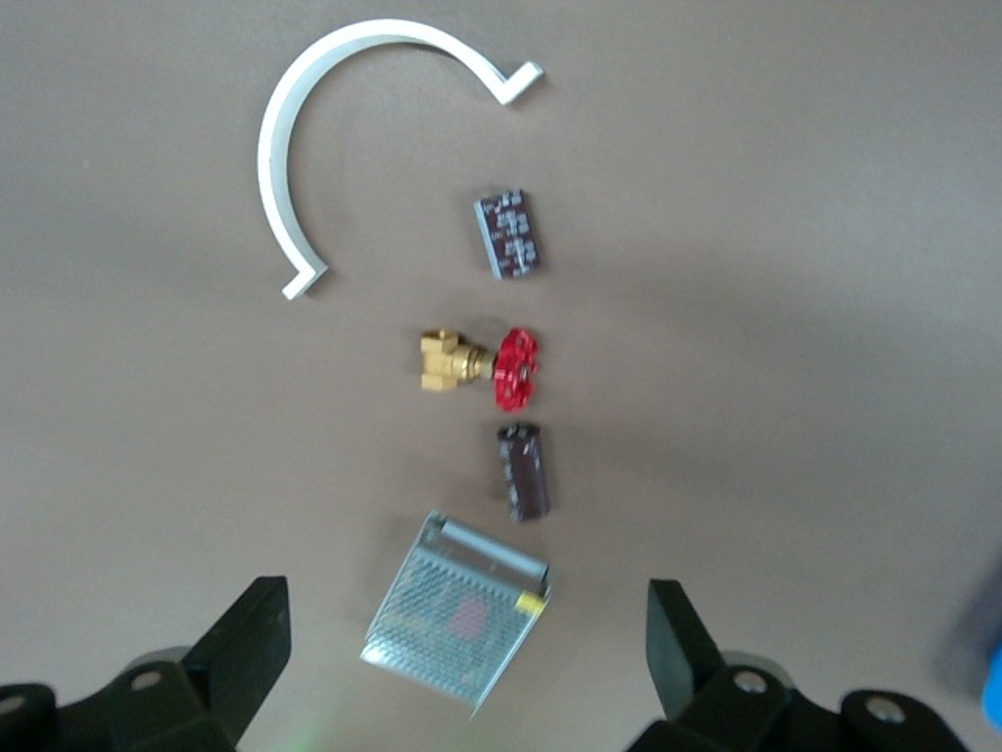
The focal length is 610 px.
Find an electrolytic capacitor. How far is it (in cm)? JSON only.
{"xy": [525, 469], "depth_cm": 40.0}
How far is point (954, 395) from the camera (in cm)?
38.4
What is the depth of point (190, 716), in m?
0.090
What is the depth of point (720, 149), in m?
0.348
